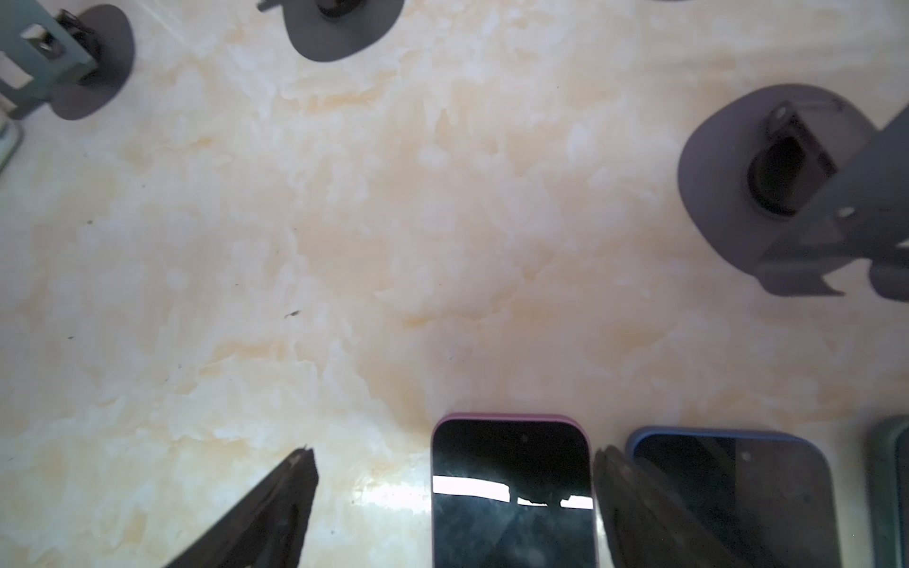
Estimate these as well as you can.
In the wrist camera's image, what's the vertical gap between the purple-edged phone at (512, 493) and the gripper's pointing direction, in cm?
5.7 centimetres down in the tool frame.

How far should you strafe to line up with the purple-edged phone at (512, 493), in cm?
Estimate: 2.9 centimetres right.

What depth would a depth sensor at the camera report for the purple-edged phone at (512, 493), in cm?
Depth: 14.5 centimetres.

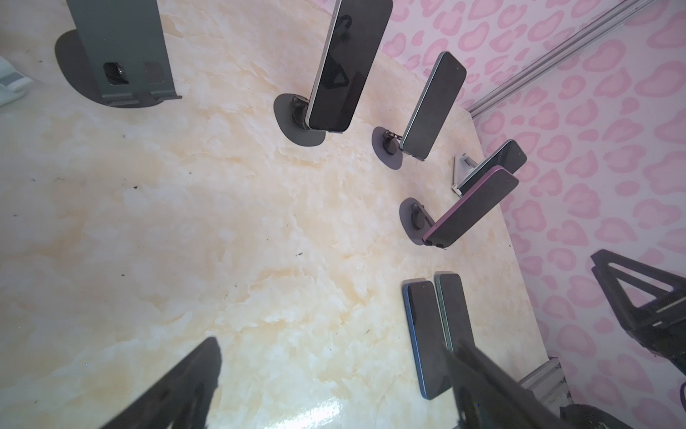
In the wrist camera's image, what's the vertical gap between the round grey phone stand at (289, 103) and the gripper's pointing direction, in cm?
6.6 centimetres up in the tool frame.

How far should you strafe to line up with the round grey phone stand at (289, 103), in cm?
Estimate: 6.0 centimetres left.

What depth would a depth sensor at the camera report for the purple-edged phone at (498, 182), in cm?
Depth: 33.8 centimetres.

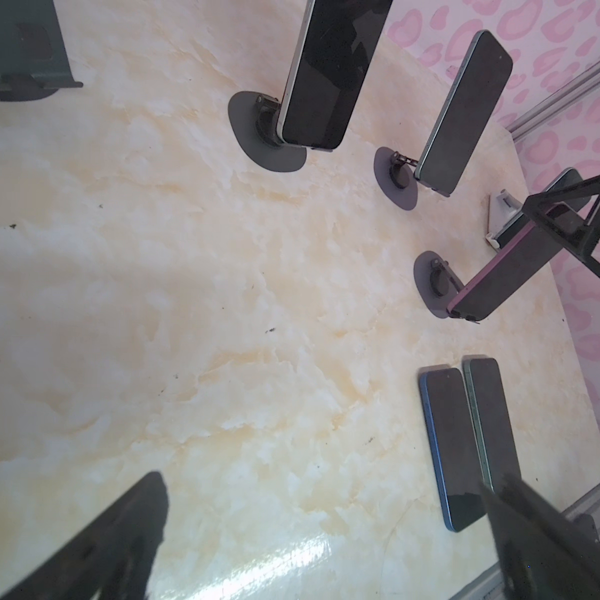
In the wrist camera's image, what's the vertical gap between the round grey phone stand at (251, 109) and the gripper's pointing direction, in cm?
9.7 centimetres up in the tool frame.

How far should you strafe to line up with the round grey phone stand at (251, 109), in cm?
Estimate: 6.9 centimetres left.

What depth would a depth sensor at the camera report for the round grey phone stand at (251, 109), in cm?
Depth: 32.7 centimetres.

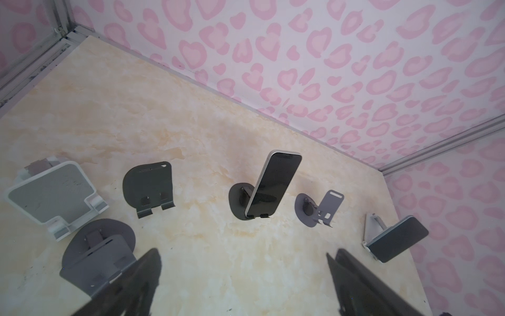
How far should you strafe to line up with the grey phone stand at (304, 202), in cm?
Estimate: 16.9 centimetres right.

What depth would a depth sensor at the camera report for the dark round phone stand at (237, 194), in cm?
Depth: 41.3 centimetres.

